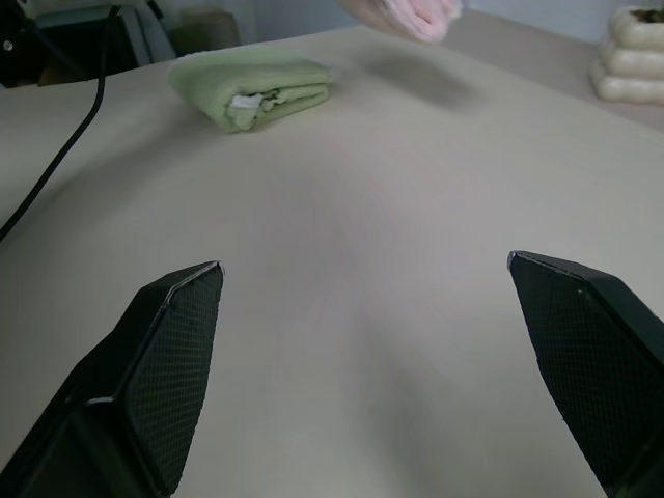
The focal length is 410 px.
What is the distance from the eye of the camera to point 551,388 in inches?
3.24

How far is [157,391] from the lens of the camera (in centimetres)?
6.4

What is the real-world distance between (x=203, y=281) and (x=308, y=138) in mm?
341

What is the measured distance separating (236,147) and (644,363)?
1.259ft

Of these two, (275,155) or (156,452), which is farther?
(275,155)

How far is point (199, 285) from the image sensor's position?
0.279ft

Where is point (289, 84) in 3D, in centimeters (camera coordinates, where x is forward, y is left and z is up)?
(43.3, 4.0, 17.3)

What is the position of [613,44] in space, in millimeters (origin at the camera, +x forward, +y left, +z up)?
(453, -318, 227)

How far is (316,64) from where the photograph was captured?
1.537 ft

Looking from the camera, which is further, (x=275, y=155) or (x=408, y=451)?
(x=275, y=155)

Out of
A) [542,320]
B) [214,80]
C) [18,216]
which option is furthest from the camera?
[214,80]

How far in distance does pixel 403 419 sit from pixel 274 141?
0.299 metres

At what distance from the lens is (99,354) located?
0.199 ft

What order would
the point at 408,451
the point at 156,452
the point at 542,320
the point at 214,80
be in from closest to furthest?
1. the point at 156,452
2. the point at 542,320
3. the point at 408,451
4. the point at 214,80

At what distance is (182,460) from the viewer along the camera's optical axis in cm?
7.1

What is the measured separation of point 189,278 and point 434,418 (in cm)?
14.5

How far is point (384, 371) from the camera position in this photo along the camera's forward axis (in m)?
0.207

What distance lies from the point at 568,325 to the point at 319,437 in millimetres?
143

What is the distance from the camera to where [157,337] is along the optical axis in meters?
0.064

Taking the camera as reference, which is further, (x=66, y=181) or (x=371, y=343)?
(x=66, y=181)

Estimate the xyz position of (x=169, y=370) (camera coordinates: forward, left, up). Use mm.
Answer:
(68, 26, -20)

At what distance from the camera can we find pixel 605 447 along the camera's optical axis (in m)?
0.066
